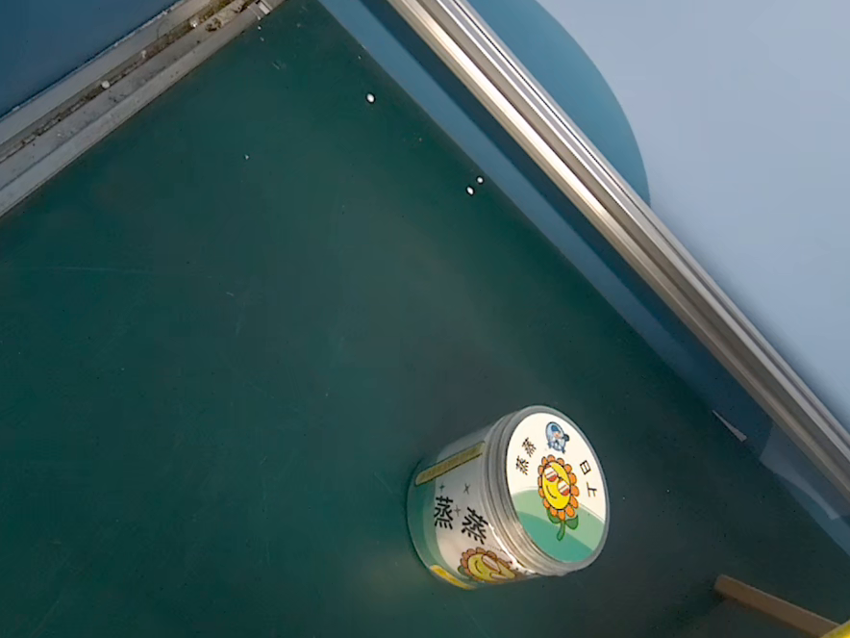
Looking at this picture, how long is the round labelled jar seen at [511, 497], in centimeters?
about 11.1 cm
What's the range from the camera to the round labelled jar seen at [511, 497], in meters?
about 0.319 m
